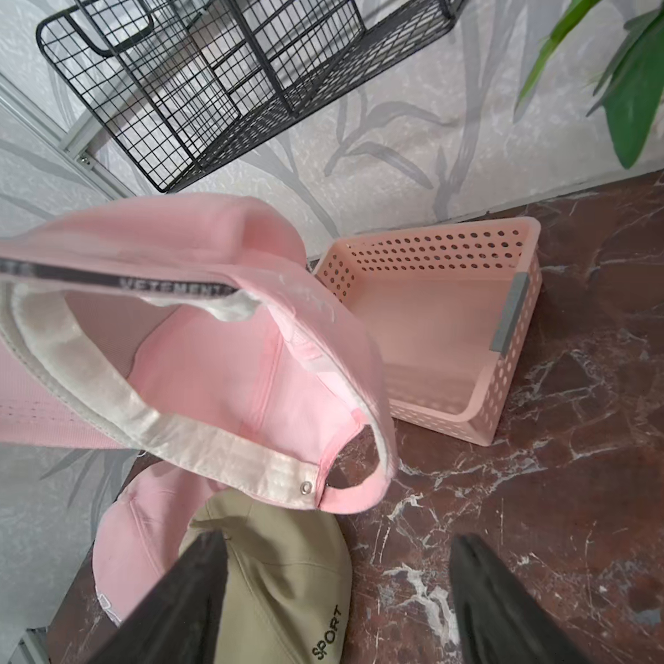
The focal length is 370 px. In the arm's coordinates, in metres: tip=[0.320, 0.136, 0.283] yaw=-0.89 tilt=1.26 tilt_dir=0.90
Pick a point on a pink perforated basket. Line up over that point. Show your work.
Pink perforated basket: at (441, 286)
Where the gripper would land: (558, 643)
Offset right in the picture ~ -0.015 m
Offset up in the picture ~ 0.352 m
Picture right, in the arm's axes = (cos(yaw), sin(yaw)) = (cos(-0.89), sin(-0.89)) = (0.629, -0.777)
Picture up, in the arm's axes = (-sin(yaw), cos(yaw)) = (0.777, 0.629)
Move = offset right * picture right + offset up * picture up = -0.015 * (0.629, -0.777) + 0.352 * (0.777, 0.629) = (0.264, 0.233) m
Goal = tip + move = (0.320, 0.136) + (0.264, 0.233) = (0.584, 0.369) m
Distance to move = sqrt(0.264**2 + 0.233**2) = 0.352 m
Lined up to begin with (within 0.02 m)? 0.352 >= 0.02, so no
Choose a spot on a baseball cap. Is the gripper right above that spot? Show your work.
Baseball cap: at (286, 605)
Where the gripper would land: (558, 643)
Offset right in the picture ~ -0.195 m
Offset up in the picture ~ 0.028 m
Picture right, in the arm's axes = (cos(yaw), sin(yaw)) = (cos(-0.89), sin(-0.89)) = (0.629, -0.777)
Picture up, in the arm's axes = (-sin(yaw), cos(yaw)) = (0.777, 0.629)
Move = offset right * picture right + offset up * picture up = -0.195 * (0.629, -0.777) + 0.028 * (0.777, 0.629) = (-0.101, 0.169) m
Goal = tip + move = (0.320, 0.136) + (-0.101, 0.169) = (0.219, 0.305) m
Distance to move = sqrt((-0.101)**2 + 0.169**2) = 0.197 m
Lined up (within 0.02 m)? 0.197 >= 0.02, so no
